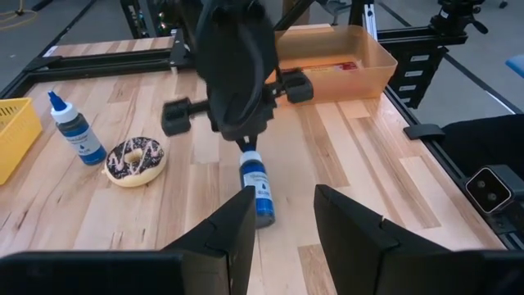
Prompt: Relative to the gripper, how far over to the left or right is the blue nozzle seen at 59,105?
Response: left by 10.9 in

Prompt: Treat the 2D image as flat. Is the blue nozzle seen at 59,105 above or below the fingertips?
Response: above

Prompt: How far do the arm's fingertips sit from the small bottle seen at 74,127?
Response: 14.4 in

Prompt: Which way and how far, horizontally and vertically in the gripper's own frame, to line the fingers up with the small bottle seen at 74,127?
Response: left by 10.6 in, down by 1.5 in

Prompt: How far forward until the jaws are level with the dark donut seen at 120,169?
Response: 9.0 in

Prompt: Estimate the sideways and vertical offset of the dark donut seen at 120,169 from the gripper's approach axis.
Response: left by 8.0 in, down by 3.5 in

